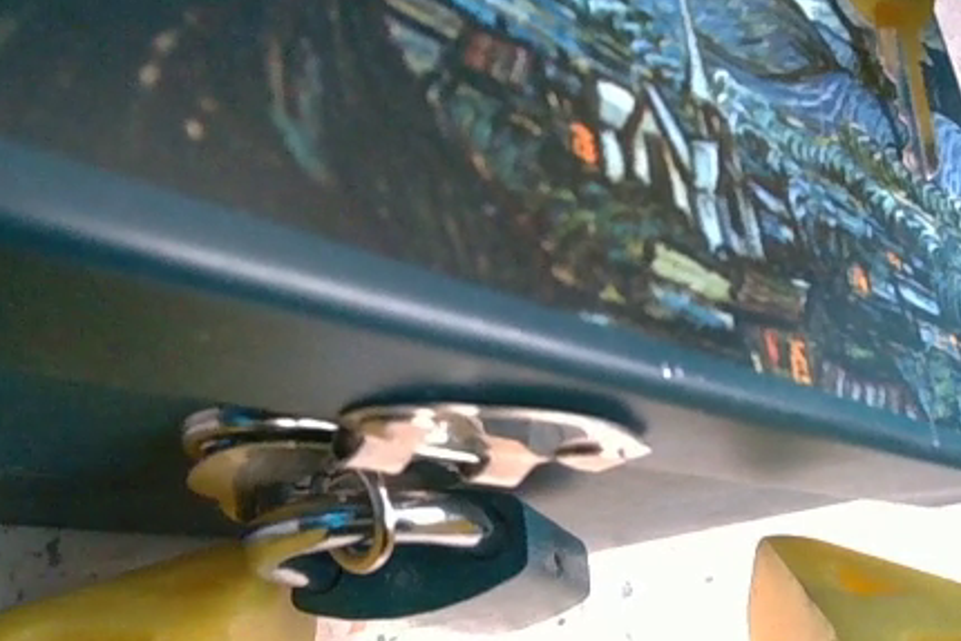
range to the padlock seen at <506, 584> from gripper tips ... 2 cm
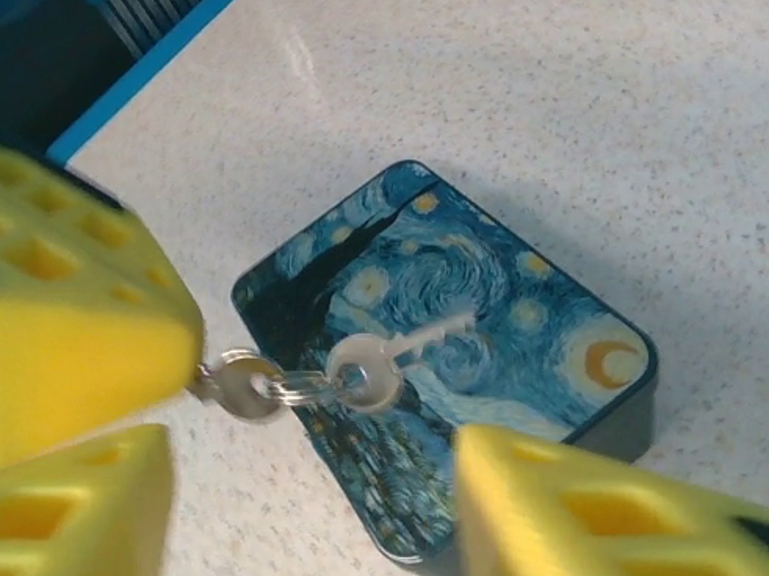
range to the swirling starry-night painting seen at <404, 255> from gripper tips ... 21 cm
